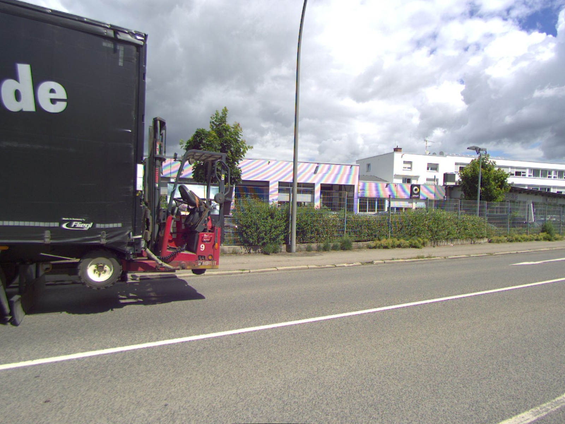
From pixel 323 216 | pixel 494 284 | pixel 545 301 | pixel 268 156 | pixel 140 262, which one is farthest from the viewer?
pixel 268 156

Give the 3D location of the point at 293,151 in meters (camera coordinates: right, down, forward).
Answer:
(0.36, -1.97, 11.87)

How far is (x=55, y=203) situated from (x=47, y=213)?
156mm

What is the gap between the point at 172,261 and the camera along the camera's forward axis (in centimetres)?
549

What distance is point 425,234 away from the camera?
53.0ft

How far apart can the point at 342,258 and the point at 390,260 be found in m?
1.60

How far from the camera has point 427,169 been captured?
191 ft

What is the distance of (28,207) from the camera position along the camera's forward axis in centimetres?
434

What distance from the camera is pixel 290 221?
11946mm

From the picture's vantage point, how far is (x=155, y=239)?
5626mm

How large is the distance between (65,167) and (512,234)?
22.7 m

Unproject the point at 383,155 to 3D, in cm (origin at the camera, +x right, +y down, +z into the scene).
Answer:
(1675, -904, 5847)

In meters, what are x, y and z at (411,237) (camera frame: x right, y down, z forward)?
(5.63, 1.09, 15.30)

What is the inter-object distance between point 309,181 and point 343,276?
38274mm

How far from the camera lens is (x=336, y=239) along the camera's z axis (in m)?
13.3

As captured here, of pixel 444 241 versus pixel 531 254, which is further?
pixel 444 241

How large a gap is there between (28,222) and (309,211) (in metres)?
9.47

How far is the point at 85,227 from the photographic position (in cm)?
468

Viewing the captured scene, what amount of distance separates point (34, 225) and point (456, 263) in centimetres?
1091

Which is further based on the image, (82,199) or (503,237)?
(503,237)

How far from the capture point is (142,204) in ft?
19.2

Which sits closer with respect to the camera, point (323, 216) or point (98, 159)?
point (98, 159)

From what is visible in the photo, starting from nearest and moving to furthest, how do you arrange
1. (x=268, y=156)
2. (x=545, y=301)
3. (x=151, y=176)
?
(x=151, y=176)
(x=545, y=301)
(x=268, y=156)
